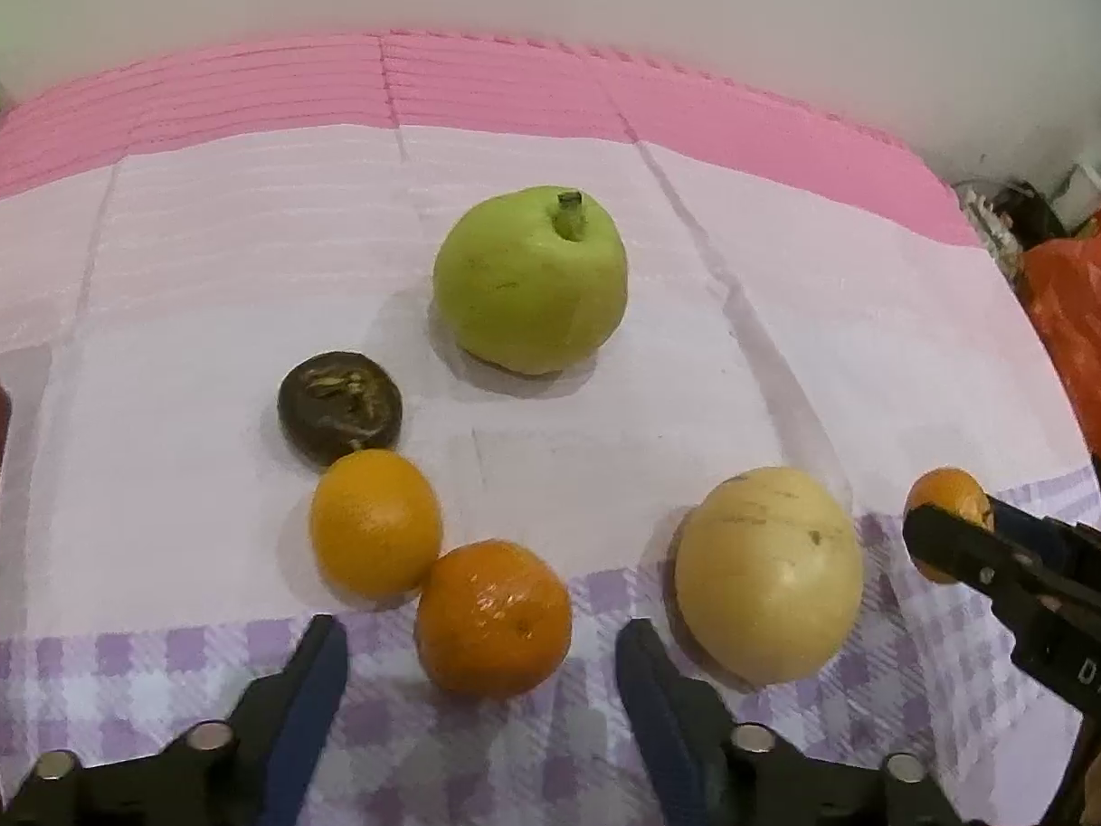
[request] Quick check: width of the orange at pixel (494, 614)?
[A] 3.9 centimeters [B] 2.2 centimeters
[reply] A
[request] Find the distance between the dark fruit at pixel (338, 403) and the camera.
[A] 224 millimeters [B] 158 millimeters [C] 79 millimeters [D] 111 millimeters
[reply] B
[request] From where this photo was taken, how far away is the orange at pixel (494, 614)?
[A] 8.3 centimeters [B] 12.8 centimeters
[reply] B
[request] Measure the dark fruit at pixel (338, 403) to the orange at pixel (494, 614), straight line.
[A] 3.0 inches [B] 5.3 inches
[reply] A
